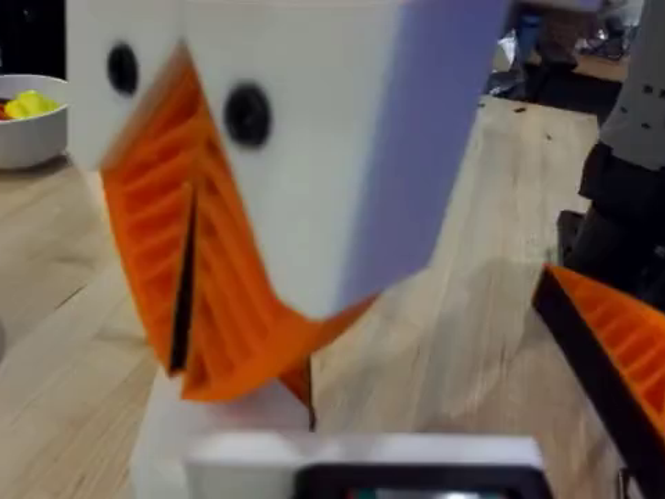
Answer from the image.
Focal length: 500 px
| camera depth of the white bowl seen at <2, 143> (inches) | 19.5 |
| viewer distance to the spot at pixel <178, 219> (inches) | 5.2 |
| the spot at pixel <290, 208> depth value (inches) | 3.5 |
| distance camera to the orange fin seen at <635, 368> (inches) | 6.0 |
